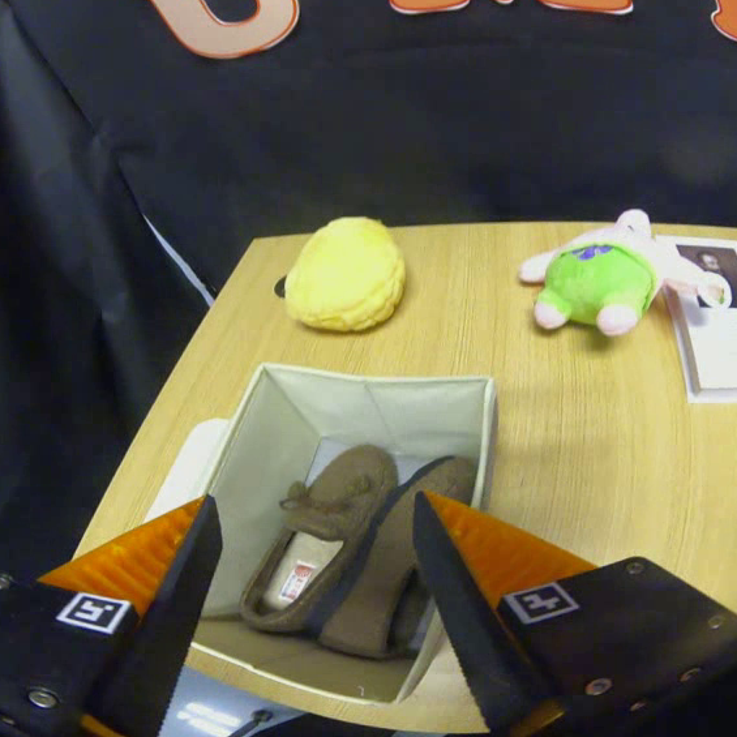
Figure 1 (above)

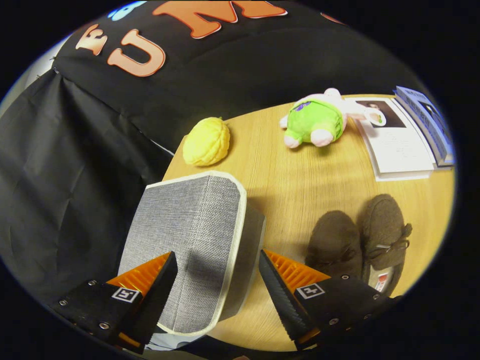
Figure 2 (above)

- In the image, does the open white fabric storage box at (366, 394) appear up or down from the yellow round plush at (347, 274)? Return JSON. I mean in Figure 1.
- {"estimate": "down"}
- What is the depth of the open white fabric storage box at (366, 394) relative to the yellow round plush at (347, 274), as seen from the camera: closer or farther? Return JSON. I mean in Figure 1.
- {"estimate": "closer"}
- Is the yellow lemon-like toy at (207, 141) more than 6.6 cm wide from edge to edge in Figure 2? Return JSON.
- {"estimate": true}
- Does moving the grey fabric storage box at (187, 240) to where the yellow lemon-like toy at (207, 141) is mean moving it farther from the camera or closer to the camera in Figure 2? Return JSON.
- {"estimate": "farther"}
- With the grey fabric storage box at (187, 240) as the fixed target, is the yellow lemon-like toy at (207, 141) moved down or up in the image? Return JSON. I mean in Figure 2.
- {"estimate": "down"}
